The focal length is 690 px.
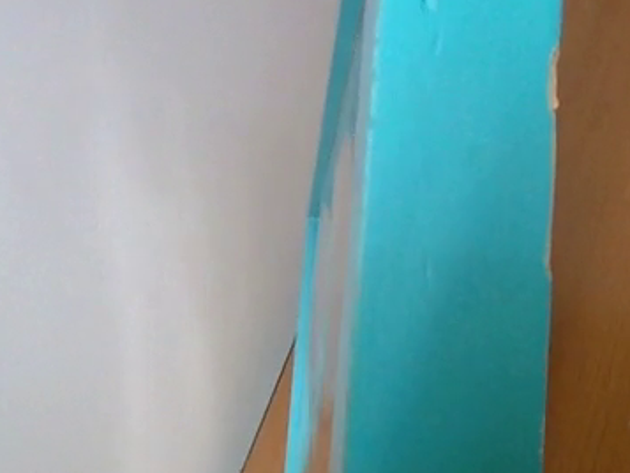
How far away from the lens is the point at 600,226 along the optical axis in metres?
0.40

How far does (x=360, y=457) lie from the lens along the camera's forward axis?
65 mm

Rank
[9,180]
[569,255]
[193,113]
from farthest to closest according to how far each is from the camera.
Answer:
[193,113] → [9,180] → [569,255]

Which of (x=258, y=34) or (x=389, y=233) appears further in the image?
(x=258, y=34)

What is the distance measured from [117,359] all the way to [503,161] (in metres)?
0.56

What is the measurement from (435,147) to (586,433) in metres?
0.33

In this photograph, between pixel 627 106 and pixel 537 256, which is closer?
pixel 537 256

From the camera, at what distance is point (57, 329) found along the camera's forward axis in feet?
1.85

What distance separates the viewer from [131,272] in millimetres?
589

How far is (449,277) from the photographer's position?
2.67 inches

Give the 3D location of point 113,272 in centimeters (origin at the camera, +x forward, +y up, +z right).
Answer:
(58.2, -3.1, -16.1)

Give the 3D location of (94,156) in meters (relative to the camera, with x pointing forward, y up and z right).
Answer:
(0.572, 0.062, -0.171)

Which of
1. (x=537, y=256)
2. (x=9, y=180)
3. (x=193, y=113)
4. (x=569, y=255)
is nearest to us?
(x=537, y=256)

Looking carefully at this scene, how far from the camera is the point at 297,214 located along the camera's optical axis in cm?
66.1

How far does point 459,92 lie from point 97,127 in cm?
53.9

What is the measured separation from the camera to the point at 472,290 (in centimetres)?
6.7

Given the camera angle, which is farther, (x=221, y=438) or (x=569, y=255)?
(x=221, y=438)

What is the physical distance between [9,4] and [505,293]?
55.7 centimetres

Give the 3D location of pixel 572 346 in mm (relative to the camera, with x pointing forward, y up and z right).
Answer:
(378, -63, 147)

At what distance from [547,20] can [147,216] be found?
54.6 cm

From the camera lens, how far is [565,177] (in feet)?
1.44

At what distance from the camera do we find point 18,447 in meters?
0.55

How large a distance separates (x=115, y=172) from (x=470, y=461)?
1.803 feet
